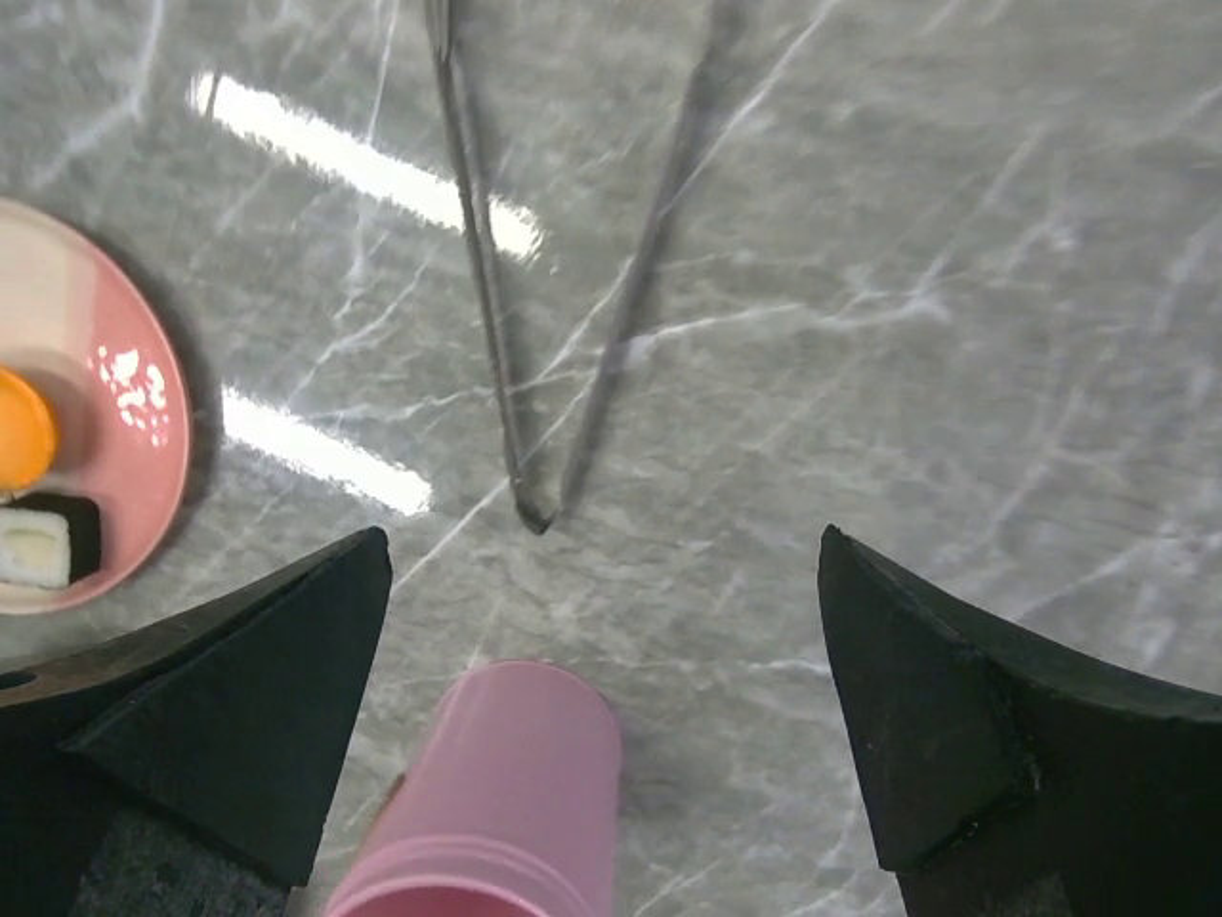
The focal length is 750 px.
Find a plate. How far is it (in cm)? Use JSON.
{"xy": [83, 335], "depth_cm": 36.4}
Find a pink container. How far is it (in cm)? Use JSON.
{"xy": [499, 826], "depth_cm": 26.8}
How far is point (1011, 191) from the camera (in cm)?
34.7
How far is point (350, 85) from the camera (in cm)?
34.7
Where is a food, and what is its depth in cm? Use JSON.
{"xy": [48, 530], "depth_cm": 36.0}
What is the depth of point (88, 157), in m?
0.36
